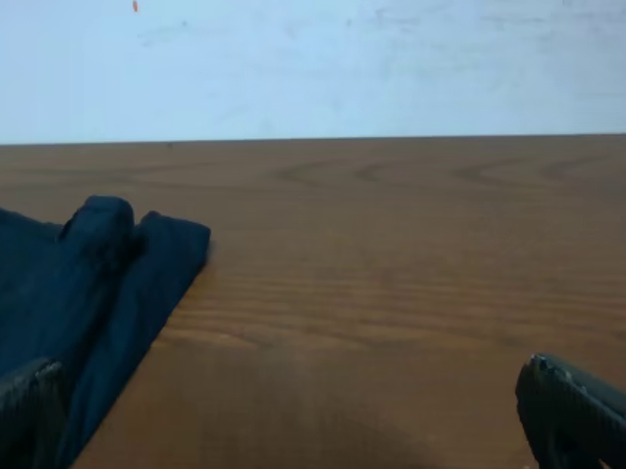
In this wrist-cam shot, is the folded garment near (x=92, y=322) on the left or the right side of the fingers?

left

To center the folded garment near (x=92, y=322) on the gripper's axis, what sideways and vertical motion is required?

121 millimetres left, 115 millimetres down

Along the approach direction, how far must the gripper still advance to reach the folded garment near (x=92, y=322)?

159 millimetres

